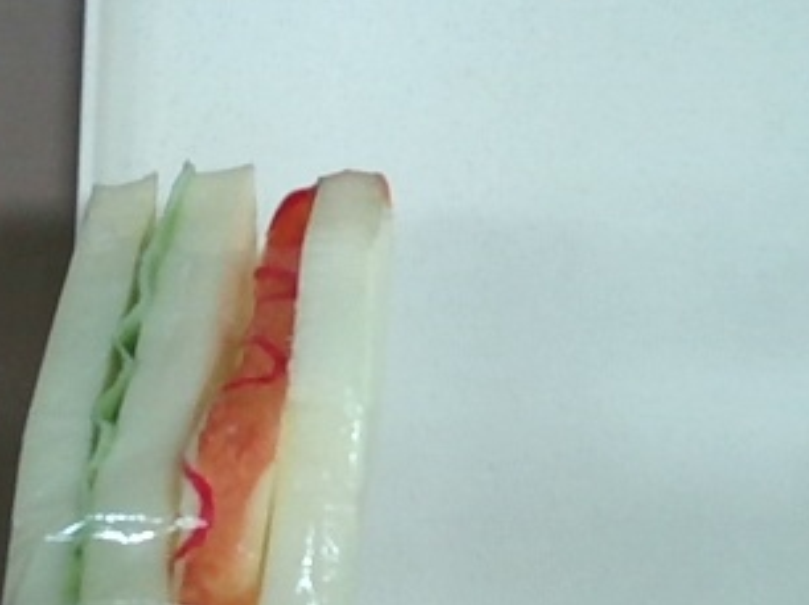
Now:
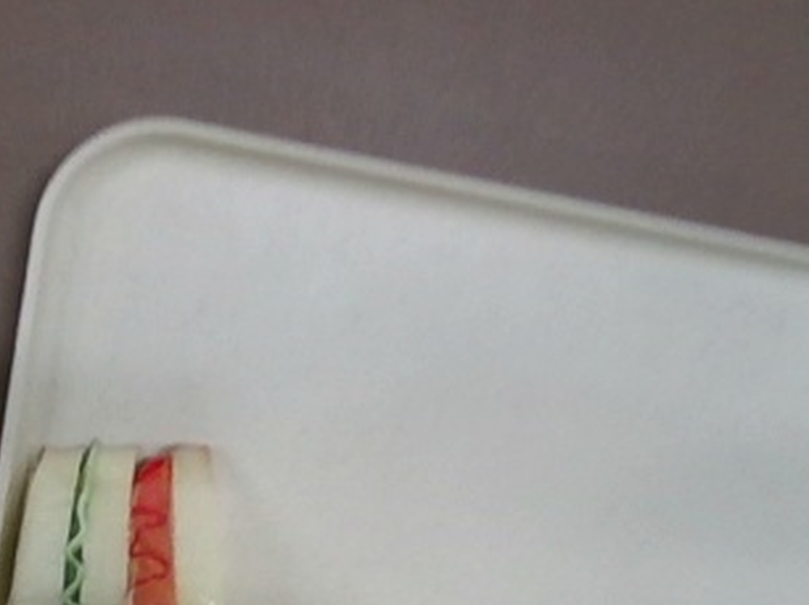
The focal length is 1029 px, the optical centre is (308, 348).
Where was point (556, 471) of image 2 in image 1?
[705, 73]
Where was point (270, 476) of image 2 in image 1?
[383, 90]
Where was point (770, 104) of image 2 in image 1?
out of view
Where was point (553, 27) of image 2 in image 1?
out of view
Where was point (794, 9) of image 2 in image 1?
out of view
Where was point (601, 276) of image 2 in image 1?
out of view
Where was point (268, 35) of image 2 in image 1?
out of view
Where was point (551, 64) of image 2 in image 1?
out of view
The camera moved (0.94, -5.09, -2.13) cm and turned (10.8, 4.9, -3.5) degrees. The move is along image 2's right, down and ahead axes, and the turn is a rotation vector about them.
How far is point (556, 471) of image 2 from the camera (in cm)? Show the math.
Match in image 1: (705, 73)
Lens distortion: small
With the camera's turn undone = (705, 73) rotated by (-10.8, -4.9, 3.5) degrees = (606, 298)
Shift in y = 298 − 471 = -173 px
Pixels from centre = 298 − 348 = -50 px
Depth = (focal length × move down − pixels from centre × move ahead) ÷ shift = (1029 × (-5.09) − (-50) × (-2.13)) ÷ (-173) = (-5237.61 − 106.5) ÷ (-173) = -5344.11 ÷ (-173) = 30.9 cm
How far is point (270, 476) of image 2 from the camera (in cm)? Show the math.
Match in image 1: (383, 90)
Lens distortion: small
With the camera's turn undone = (383, 90) rotated by (-10.8, -4.9, 3.5) degrees = (303, 292)
Shift in y = 292 − 476 = -184 px
Pixels from centre = 292 − 348 = -56 px
Depth = (focal length × move down − pixels from centre × move ahead) ÷ shift = (1029 × (-5.09) − (-56) × (-2.13)) ÷ (-184) = (-5237.61 − 119.28) ÷ (-184) = -5356.89 ÷ (-184) = 29.1 cm
